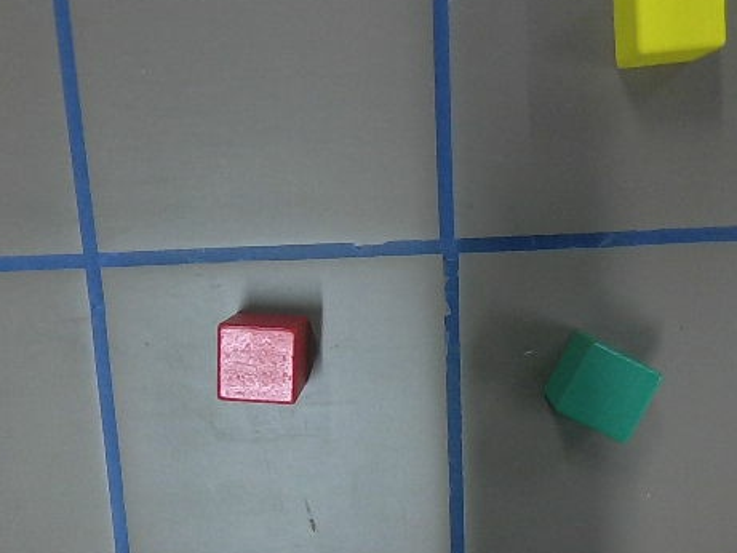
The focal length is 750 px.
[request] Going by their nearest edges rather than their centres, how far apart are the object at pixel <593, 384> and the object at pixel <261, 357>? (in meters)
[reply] approx. 0.156 metres
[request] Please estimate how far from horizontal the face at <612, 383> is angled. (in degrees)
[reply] approx. 3°
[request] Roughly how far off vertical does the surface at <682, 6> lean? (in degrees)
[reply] approx. 88°
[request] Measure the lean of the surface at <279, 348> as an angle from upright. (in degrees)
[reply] approx. 84°
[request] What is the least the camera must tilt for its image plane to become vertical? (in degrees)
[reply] approx. 79°
